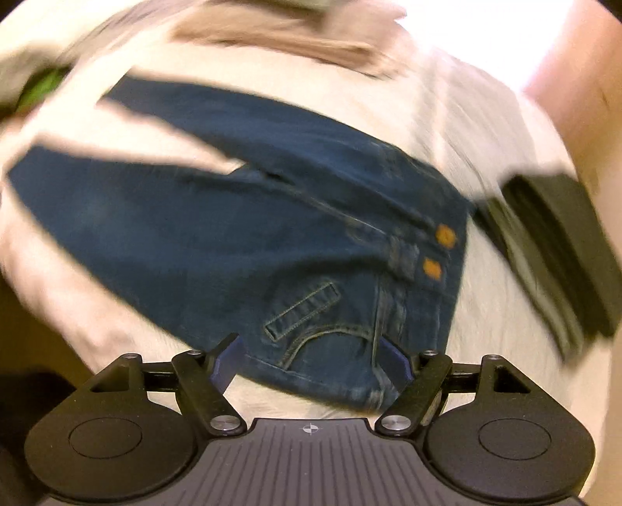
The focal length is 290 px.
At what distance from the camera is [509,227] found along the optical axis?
0.37 meters

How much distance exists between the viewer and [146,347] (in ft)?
1.02

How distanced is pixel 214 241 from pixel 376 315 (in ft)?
0.72

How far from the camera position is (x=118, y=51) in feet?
2.24

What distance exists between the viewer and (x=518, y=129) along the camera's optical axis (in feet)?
2.03

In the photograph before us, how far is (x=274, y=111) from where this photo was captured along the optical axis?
50.2 cm

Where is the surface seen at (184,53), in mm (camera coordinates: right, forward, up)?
(-353, 632, 639)

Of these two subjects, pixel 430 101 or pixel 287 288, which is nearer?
pixel 287 288

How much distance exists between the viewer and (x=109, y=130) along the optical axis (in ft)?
1.51

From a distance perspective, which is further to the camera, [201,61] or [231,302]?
[201,61]

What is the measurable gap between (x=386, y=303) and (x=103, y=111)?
738 mm

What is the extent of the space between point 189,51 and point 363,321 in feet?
2.88

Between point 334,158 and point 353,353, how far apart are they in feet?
0.95

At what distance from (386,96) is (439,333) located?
55.9 cm

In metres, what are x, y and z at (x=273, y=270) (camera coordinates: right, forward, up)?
(-0.035, 0.344, -0.001)

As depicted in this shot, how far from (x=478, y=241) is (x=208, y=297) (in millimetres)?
410

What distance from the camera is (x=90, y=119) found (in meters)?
0.49

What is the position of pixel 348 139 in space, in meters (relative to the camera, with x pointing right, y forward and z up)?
(0.078, 0.465, 0.223)

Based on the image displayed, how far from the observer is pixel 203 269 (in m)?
0.34

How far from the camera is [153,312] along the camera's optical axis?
0.32 meters

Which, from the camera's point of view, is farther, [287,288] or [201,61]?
[201,61]
